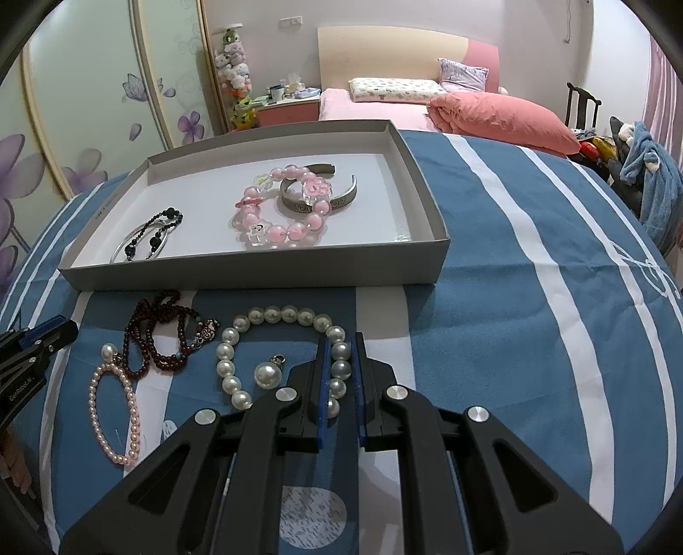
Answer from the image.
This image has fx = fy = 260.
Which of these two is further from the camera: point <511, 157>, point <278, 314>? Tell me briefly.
Looks like point <511, 157>.
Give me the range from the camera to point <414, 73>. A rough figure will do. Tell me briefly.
It's about 152 centimeters away.
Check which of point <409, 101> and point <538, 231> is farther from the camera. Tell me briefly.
Point <409, 101> is further.
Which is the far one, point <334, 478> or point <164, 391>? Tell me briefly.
point <164, 391>
